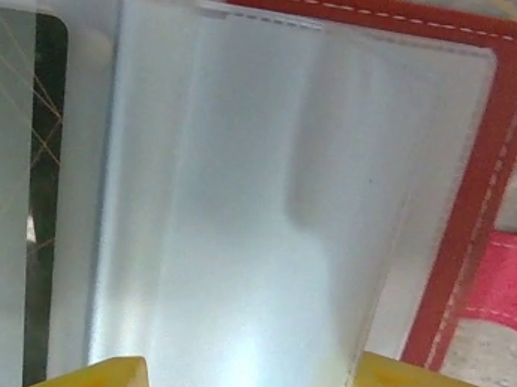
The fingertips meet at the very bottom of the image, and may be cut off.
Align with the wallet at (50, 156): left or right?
Left, no doubt.
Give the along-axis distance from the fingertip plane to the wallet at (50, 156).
About 19 millimetres along the axis.
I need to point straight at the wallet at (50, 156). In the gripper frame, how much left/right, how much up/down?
The gripper should go 32 millimetres left and 31 millimetres up.
